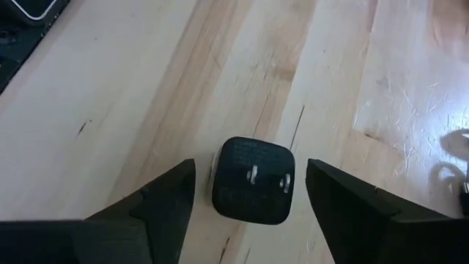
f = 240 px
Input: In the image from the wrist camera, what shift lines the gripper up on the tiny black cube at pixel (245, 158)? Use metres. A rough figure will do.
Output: 0.01 to the left, then 0.01 up
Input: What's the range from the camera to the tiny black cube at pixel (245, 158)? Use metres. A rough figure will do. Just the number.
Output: 0.10
